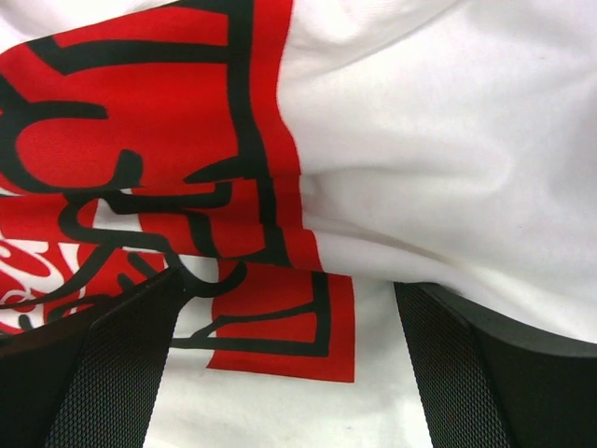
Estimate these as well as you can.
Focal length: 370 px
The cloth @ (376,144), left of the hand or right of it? Relative to the gripper, the cloth @ (376,144) is on the right.
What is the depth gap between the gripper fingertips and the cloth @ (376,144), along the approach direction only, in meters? Measured along the approach axis, the fingertips are short of the cloth @ (376,144) by 0.022m.
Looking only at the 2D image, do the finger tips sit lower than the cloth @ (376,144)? Yes.
